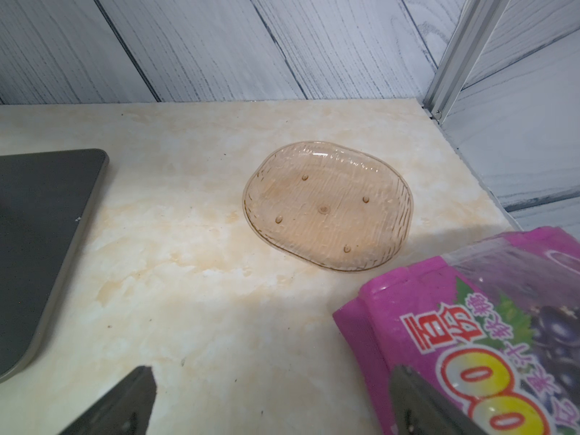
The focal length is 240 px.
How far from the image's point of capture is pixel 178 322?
159mm

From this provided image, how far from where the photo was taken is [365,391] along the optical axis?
0.453 ft

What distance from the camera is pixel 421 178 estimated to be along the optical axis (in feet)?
0.89

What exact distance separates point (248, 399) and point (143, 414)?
0.07 meters

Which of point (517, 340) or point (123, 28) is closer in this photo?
point (517, 340)

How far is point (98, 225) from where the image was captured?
0.20m

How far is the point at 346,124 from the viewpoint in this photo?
1.084 feet

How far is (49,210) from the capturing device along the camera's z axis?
18.5 centimetres

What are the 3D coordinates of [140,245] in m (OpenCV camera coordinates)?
(-0.125, 0.022, 0.194)

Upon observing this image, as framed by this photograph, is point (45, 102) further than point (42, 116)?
Yes

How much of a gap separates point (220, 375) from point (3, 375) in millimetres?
120

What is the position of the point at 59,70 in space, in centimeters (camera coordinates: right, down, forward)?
(-31.9, -18.9, 32.3)

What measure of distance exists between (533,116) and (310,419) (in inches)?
14.06

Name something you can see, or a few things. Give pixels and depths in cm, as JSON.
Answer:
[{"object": "amber dish", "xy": [327, 205], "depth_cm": 23.5}, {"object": "purple snack bag", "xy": [494, 320], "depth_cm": 12.4}]

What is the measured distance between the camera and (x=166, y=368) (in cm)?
14.1

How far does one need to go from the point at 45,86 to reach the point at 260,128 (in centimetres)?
32.1

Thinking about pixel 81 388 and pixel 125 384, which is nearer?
pixel 125 384

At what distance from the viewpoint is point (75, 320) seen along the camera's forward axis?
0.497 ft
